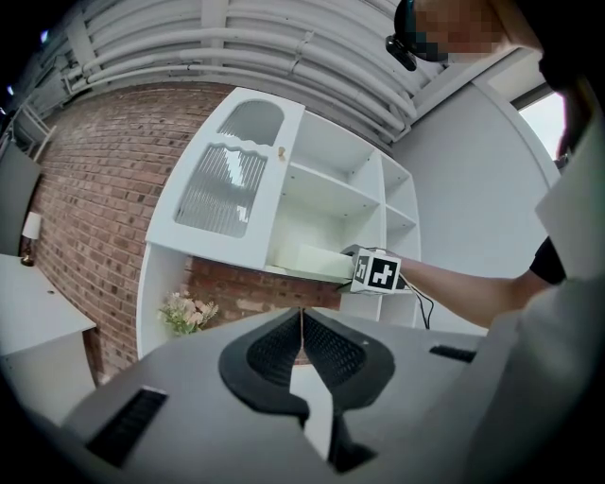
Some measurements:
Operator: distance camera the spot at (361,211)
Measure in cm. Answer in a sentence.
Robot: The z-distance from the camera to the spot at (361,211) is 61.0 cm.
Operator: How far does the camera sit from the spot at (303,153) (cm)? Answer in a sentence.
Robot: The spot at (303,153) lies at roughly 71.0 cm from the camera.
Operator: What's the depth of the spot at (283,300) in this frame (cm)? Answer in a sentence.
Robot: The camera sees the spot at (283,300) at a depth of 62.8 cm.
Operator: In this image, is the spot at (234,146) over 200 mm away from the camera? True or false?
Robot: True.
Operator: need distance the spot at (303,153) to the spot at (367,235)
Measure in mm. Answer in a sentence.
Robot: The spot at (367,235) lies at a distance from the spot at (303,153) of about 547 mm.
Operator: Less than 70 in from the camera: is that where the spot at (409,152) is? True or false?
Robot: True.
